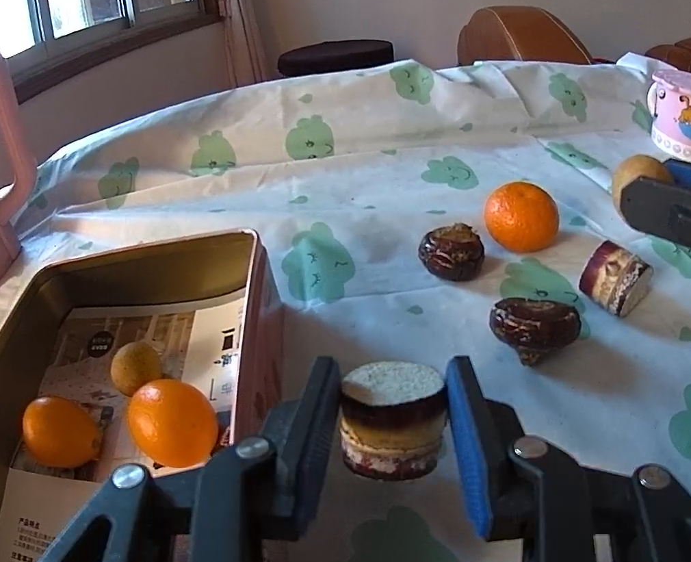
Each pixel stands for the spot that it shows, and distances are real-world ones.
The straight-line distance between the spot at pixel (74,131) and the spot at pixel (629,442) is 152.9 cm.
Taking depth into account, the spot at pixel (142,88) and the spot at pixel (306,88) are 144.5 cm apart.
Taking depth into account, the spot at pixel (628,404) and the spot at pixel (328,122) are 33.0 cm apart.
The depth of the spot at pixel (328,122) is 36.8 cm.
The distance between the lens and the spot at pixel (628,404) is 14.7 cm.
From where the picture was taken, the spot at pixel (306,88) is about 38.0 cm away.
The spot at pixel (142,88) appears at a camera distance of 143.3 cm.
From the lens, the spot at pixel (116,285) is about 22.1 cm away.
